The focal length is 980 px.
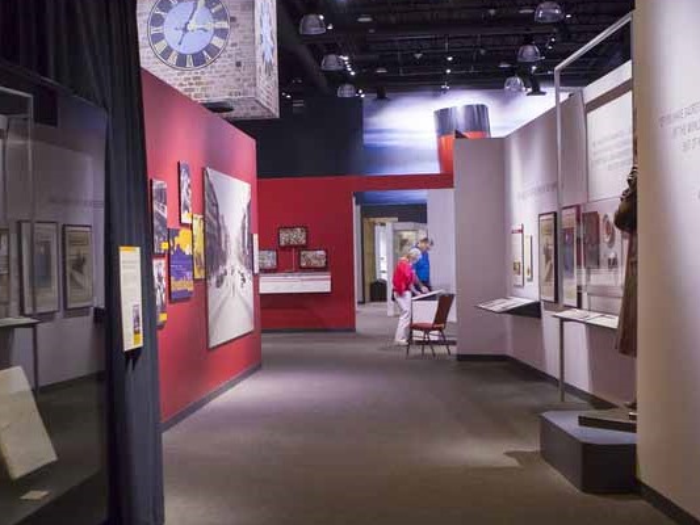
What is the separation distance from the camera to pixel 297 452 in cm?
697

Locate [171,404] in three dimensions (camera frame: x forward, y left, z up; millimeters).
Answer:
(8177, 1511, -1207)

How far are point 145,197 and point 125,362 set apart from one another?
0.96m

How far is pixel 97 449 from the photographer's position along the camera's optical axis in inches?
159

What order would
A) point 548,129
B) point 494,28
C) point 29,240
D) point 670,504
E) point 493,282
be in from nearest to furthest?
point 29,240 < point 670,504 < point 548,129 < point 493,282 < point 494,28

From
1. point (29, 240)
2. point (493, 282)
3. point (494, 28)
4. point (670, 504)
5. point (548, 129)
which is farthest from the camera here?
point (494, 28)

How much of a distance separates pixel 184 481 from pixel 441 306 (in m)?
7.89

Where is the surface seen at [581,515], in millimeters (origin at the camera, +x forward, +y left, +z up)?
(5346, -1242, -1364)

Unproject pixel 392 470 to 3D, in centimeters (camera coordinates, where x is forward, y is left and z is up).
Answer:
(637, -27, -136)

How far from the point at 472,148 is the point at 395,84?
930cm

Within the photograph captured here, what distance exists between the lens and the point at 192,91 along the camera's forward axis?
31.4 feet

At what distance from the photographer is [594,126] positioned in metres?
8.93

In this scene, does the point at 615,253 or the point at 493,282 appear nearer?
the point at 615,253

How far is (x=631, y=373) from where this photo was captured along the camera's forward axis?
27.1 feet

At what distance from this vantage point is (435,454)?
6.89 meters

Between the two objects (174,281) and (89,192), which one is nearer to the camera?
(89,192)

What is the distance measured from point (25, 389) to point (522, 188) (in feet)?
29.6

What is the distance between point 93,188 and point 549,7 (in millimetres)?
11087

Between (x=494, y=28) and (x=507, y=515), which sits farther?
(x=494, y=28)

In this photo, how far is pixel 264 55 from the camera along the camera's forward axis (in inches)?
386

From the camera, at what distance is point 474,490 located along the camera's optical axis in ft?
19.2

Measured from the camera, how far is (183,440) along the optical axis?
7465 mm

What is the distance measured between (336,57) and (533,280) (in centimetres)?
817
